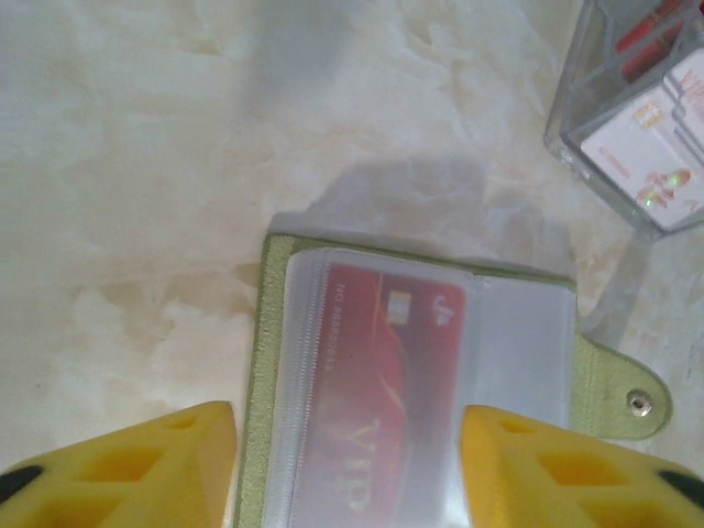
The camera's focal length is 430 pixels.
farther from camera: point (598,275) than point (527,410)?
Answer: yes
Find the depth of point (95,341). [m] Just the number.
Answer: 0.114
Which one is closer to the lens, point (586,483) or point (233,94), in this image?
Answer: point (586,483)
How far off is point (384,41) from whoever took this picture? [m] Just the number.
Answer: 0.160
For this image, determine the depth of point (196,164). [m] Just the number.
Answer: 0.127
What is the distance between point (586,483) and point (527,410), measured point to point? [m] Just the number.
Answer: 0.116
